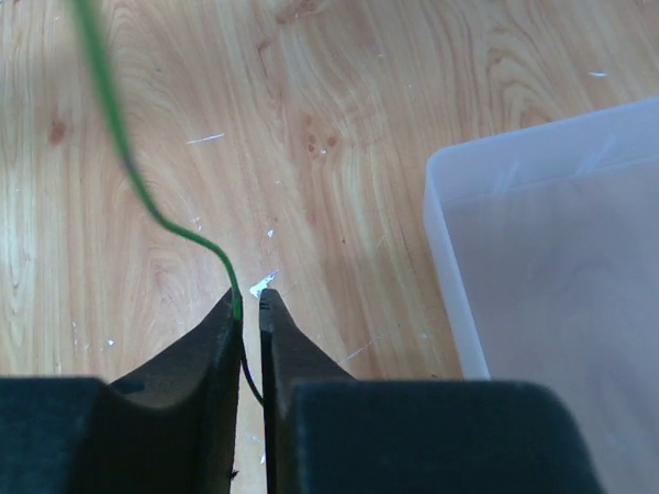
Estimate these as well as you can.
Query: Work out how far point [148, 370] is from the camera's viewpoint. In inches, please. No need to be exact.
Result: 3 inches.
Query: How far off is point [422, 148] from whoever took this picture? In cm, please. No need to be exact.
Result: 24 centimetres.
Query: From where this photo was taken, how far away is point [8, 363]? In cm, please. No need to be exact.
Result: 24 centimetres.
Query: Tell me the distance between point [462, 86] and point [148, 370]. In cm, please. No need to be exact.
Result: 22 centimetres.
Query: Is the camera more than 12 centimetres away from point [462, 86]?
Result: Yes.
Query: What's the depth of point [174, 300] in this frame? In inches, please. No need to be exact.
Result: 9 inches.
